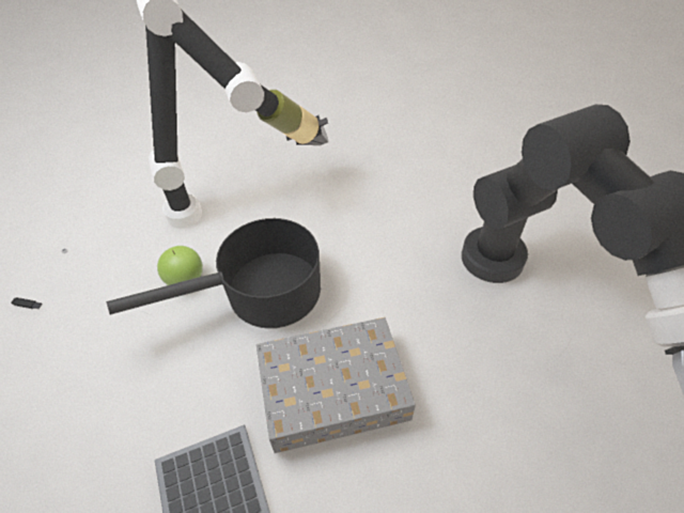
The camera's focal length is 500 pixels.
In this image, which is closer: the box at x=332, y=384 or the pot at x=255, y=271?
The box, it seems.
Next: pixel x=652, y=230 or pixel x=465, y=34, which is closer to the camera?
Going with pixel x=652, y=230.
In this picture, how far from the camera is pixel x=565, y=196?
102.2cm, roughly.
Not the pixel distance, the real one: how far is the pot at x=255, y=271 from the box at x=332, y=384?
29.0cm
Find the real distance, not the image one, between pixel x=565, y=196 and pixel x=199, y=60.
Roughly 75.0cm.
